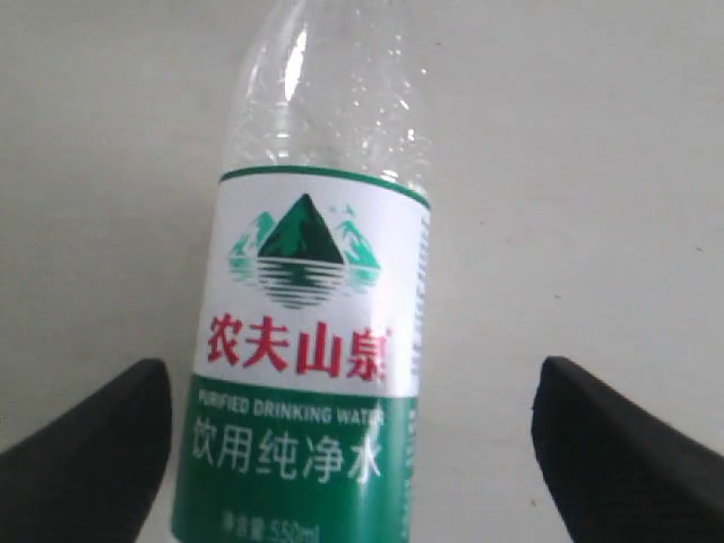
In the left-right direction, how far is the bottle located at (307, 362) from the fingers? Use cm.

1.2 cm to the left

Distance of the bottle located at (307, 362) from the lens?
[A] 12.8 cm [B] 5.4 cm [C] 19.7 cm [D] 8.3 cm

A

